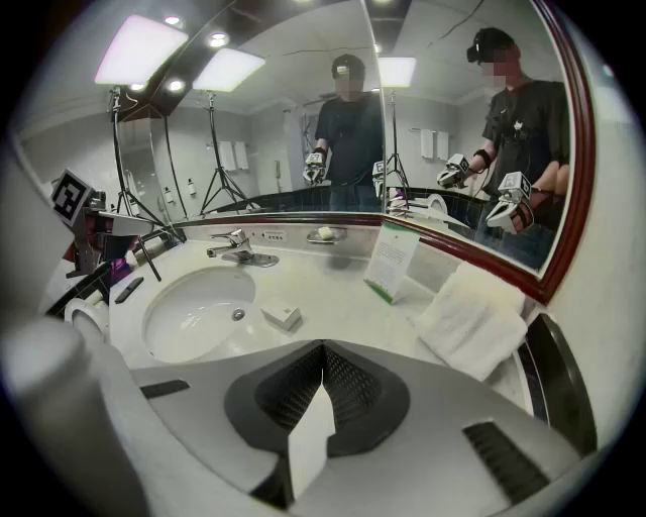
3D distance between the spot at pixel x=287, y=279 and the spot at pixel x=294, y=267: 5.8 centimeters
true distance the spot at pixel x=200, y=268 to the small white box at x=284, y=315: 47.2 centimeters
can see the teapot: NO
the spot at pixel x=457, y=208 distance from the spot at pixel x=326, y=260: 226.7 centimeters
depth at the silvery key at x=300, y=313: not in the image
